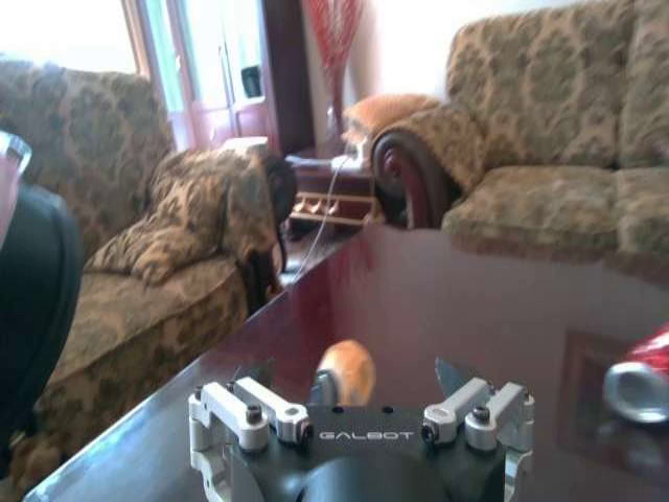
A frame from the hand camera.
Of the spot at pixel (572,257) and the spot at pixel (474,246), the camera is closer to the spot at pixel (572,257).
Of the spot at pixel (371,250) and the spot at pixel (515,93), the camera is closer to the spot at pixel (371,250).
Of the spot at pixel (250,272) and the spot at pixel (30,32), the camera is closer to the spot at pixel (250,272).
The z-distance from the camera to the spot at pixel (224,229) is 112.3 centimetres.
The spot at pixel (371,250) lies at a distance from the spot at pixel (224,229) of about 54.3 centimetres.
